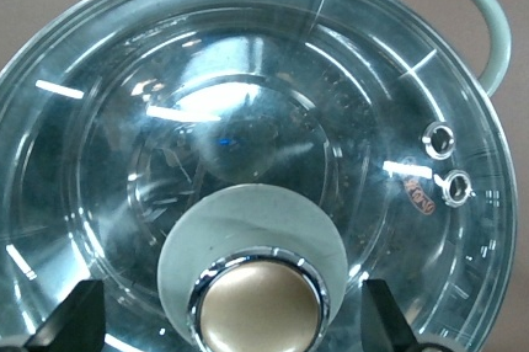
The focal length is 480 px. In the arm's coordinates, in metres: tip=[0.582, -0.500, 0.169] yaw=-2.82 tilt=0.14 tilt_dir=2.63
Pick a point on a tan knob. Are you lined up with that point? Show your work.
Tan knob: at (261, 310)
Going straight down, the gripper lands at: (233, 292)
Error right in the image ≈ 0.009 m
Error up in the image ≈ 0.008 m (measured in the arm's xy plane; from this camera angle, the point appears below the landing spot)
Image right, in the arm's axes = (cos(yaw), sin(yaw)) = (cos(-2.82), sin(-2.82)) = (-0.949, -0.316)
Image up, in the arm's axes = (-sin(yaw), cos(yaw)) = (0.316, -0.949)
Move = error right × image right + error up × image up = 0.009 × (-0.949, -0.316) + 0.008 × (0.316, -0.949) = (-0.006, -0.010) m
New position = tip + move = (0.582, -0.500) + (-0.006, -0.010) = (0.576, -0.510) m
Distance to move = √((-0.006)² + (-0.010)²) = 0.012 m
Lined up (within 0.02 m)? 0.012 < 0.02, so yes
